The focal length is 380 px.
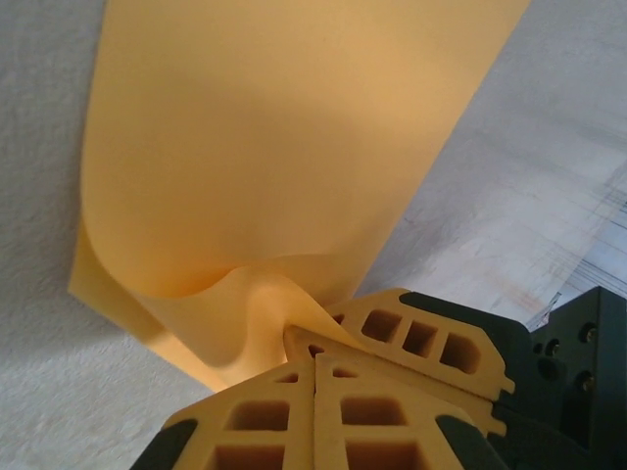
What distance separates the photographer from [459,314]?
0.379 feet

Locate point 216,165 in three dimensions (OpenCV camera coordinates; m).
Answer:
(-0.019, -0.014, 0.078)

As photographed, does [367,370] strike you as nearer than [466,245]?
Yes

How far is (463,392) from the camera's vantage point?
0.10 metres

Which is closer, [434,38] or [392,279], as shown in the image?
[434,38]

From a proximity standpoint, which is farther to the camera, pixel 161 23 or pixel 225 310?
pixel 225 310

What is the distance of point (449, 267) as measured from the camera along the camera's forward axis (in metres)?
0.20

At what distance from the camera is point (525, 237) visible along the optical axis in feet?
0.89

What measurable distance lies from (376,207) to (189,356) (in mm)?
71

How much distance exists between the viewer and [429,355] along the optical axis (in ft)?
0.35

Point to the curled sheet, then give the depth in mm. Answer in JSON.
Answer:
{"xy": [275, 147], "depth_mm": 85}

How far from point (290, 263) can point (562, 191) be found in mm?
243

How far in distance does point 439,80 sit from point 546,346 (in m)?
0.09

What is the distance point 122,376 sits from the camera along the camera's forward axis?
94mm

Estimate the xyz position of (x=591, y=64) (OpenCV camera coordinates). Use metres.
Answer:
(0.128, -0.076, 0.171)

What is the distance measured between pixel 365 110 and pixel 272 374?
2.62 inches

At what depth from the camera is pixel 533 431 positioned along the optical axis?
91 mm

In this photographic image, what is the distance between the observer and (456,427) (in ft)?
0.20
